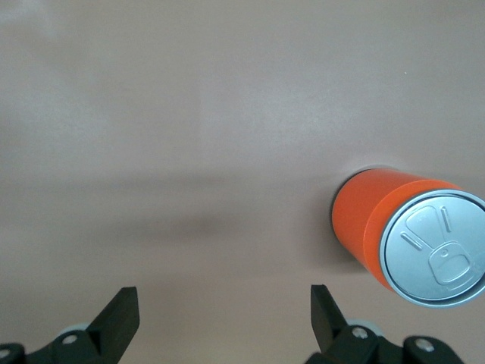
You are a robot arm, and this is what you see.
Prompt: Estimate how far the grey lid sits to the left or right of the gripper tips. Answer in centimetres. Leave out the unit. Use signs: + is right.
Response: 26.1

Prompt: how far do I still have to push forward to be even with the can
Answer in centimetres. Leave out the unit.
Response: 21.3

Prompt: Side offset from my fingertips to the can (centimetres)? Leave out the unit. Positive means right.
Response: 23.4

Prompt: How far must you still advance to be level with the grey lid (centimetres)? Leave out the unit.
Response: 21.2

